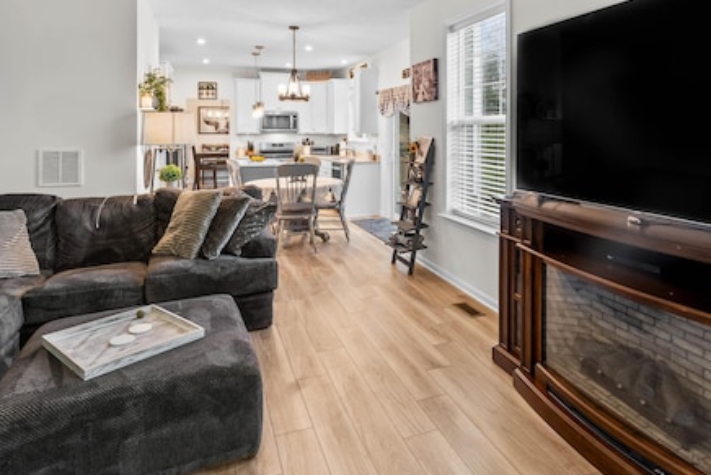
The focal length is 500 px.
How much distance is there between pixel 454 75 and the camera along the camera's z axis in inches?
168

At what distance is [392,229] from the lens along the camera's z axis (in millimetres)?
7086

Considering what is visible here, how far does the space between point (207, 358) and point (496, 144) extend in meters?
2.74

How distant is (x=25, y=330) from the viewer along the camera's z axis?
299 centimetres

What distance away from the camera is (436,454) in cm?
210

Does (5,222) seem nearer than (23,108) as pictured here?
Yes

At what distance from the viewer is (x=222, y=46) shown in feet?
23.5

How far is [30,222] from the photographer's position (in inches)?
136

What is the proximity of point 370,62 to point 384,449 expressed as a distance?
6894 millimetres

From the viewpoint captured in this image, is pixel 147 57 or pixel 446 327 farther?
pixel 147 57

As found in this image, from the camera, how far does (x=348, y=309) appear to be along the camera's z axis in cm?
392

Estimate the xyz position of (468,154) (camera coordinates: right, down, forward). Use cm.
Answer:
(99, -73, 422)

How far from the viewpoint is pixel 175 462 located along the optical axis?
196cm

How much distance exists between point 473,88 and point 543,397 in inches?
105

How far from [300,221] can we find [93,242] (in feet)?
9.23

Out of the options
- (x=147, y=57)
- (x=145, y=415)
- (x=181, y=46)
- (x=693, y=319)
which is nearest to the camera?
(x=693, y=319)

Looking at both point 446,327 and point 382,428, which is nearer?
point 382,428

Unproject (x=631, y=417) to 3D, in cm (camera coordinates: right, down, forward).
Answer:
(109, 70, 191)

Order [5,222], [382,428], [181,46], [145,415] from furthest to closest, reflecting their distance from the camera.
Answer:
[181,46] → [5,222] → [382,428] → [145,415]

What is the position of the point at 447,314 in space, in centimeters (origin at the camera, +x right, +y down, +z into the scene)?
(71, 58, 375)

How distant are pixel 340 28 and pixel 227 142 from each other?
4.04 metres

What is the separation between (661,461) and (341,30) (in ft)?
18.3

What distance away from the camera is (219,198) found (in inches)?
142
